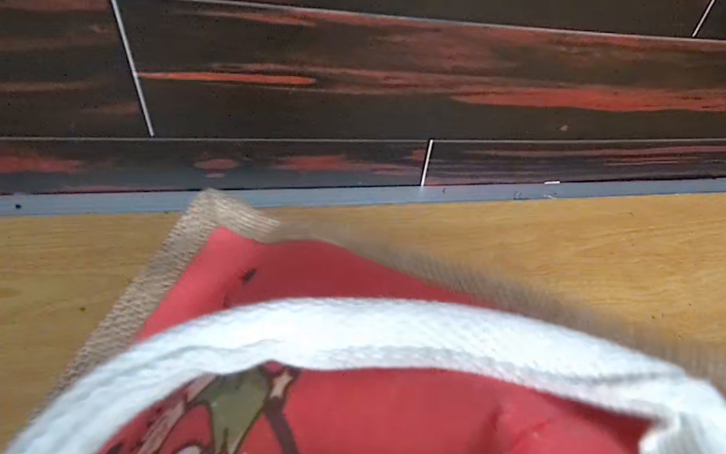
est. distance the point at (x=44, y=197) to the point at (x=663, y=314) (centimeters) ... 51.9
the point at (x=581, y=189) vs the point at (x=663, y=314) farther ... point at (x=581, y=189)
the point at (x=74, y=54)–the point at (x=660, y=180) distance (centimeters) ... 54.3
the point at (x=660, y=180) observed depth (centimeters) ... 60.6
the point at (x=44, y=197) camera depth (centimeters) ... 50.8
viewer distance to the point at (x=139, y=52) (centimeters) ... 44.1
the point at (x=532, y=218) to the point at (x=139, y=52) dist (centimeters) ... 33.4
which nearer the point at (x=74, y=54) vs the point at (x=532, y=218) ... point at (x=74, y=54)
